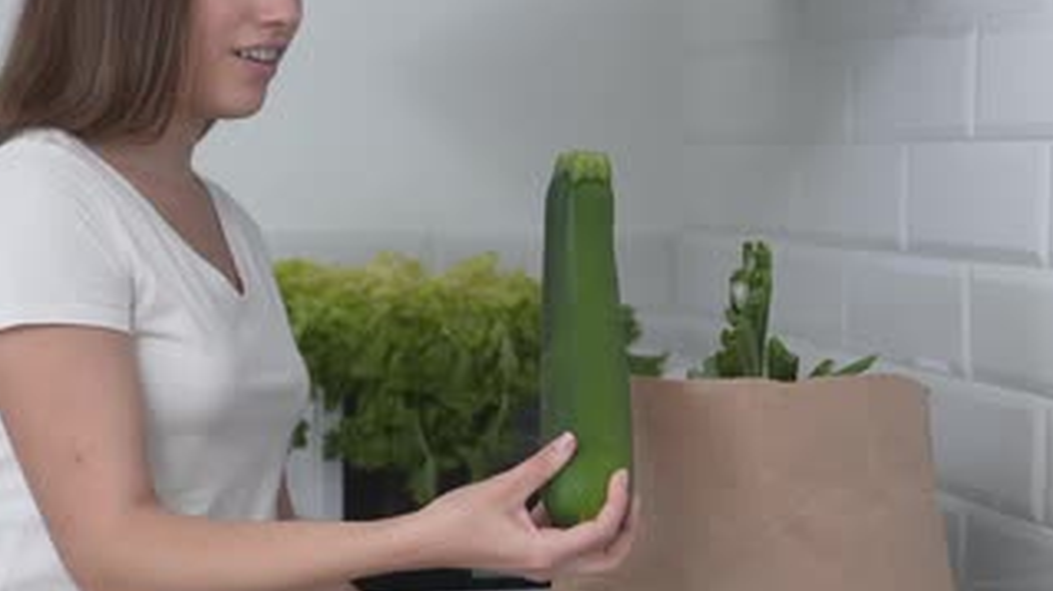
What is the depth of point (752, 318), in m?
1.445
